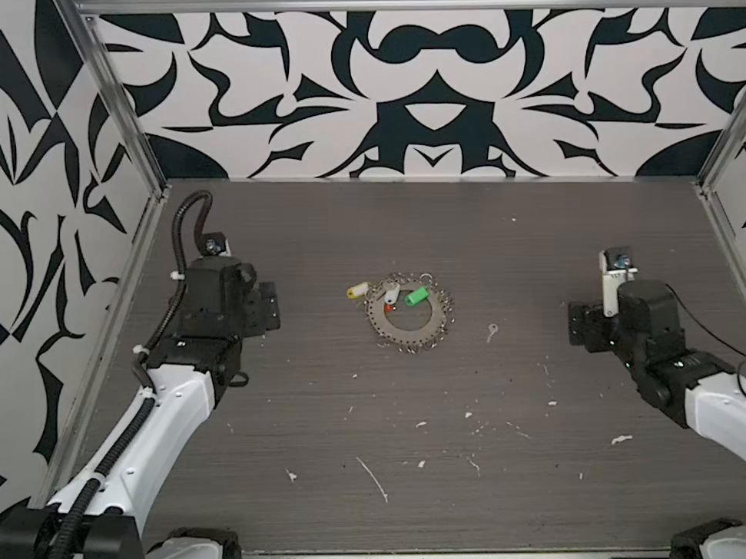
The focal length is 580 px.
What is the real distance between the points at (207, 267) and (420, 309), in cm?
46.2
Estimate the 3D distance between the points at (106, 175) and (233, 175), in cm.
25.6
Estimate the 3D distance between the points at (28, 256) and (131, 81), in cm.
38.2
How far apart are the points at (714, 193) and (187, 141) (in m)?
1.132
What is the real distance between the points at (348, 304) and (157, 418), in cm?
54.5
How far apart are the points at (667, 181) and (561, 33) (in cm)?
44.0
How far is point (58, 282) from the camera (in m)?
0.946
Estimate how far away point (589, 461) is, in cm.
86.3
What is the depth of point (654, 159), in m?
1.244
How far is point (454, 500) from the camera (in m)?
0.838
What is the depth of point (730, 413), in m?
0.565
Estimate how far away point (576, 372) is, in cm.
96.1
